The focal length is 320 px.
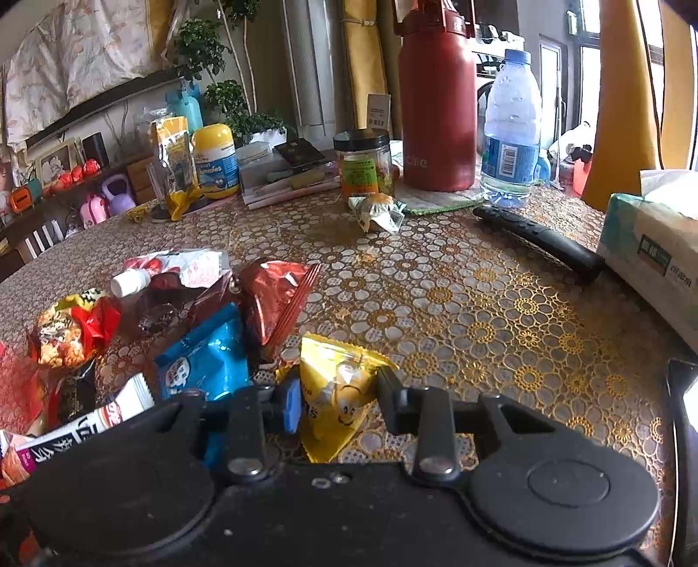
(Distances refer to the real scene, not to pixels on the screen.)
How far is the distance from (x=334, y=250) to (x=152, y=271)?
15.8 centimetres

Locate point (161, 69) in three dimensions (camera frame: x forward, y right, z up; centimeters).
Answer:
(114.8, -92.1, 115.1)

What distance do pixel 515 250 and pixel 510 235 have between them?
0.031m

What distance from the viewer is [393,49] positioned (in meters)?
1.124

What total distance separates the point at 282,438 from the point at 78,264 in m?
0.435

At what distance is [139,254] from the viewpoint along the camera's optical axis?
344mm

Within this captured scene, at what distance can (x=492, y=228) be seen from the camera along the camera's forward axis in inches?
11.85

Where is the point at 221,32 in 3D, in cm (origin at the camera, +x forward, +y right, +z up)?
(110.6, -59.2, 129.2)

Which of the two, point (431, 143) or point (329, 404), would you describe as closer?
point (329, 404)

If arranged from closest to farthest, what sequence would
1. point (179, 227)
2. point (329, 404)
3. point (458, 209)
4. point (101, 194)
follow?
1. point (329, 404)
2. point (458, 209)
3. point (179, 227)
4. point (101, 194)

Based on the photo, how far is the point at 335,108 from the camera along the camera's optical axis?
4.484 feet

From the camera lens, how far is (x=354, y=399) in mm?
122

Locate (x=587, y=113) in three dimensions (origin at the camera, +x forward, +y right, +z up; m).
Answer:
(1.575, 1.775, 1.336)

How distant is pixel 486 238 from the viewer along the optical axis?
285mm

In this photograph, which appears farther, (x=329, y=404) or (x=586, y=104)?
(x=586, y=104)

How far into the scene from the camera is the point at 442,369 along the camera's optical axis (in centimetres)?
17.7

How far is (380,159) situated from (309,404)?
27.5 cm

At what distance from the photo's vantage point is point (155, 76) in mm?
1164

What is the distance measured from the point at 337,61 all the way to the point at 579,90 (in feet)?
5.989

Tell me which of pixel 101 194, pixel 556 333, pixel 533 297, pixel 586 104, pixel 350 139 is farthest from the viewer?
pixel 586 104

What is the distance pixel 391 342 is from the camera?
199 mm

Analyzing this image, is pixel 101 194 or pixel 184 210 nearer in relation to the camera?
pixel 184 210

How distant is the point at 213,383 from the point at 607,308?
0.274 metres
